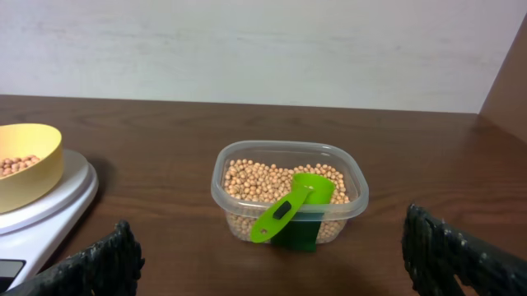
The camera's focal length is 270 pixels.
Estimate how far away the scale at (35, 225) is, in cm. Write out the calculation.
True span ≈ 5.2 cm
Edges: (20, 208), (62, 240)
Apparent span = √((62 − 20)² + (240 − 208)²) = 53 px
Depth = focal length × true span / apparent span = 270 × 5.2 / 53 = 26.5 cm
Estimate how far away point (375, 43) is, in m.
0.549
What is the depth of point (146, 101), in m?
0.603
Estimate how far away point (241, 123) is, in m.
0.533
